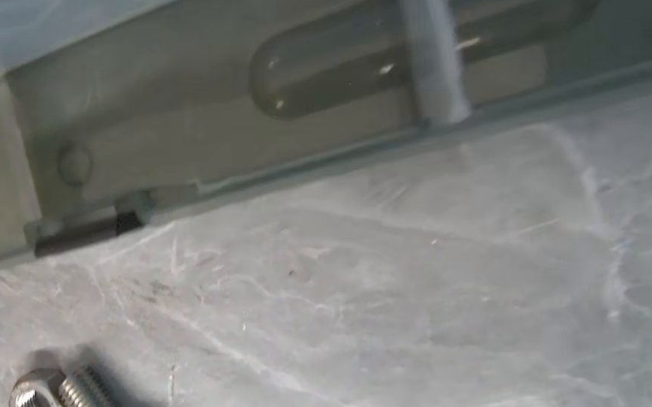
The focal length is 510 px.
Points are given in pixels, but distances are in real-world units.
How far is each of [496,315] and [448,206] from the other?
0.117ft

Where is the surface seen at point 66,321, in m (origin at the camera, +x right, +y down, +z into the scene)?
(-0.105, 0.044, 0.185)

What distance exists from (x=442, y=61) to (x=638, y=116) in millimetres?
81

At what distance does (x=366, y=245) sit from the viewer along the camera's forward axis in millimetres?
177

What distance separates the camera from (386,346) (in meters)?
0.18

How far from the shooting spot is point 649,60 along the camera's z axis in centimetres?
16.9

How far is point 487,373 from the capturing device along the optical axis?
17.8cm

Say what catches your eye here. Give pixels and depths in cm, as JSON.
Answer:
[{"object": "grey box", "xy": [189, 157], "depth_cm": 17.6}]

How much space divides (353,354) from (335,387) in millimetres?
13

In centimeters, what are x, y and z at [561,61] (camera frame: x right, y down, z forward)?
(6.2, -3.5, 17.0)

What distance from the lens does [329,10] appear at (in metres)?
0.17

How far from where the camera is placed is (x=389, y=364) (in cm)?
17.9

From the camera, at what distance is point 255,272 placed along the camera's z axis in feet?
0.59

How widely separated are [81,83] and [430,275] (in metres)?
0.14

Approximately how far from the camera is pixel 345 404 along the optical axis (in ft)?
0.59
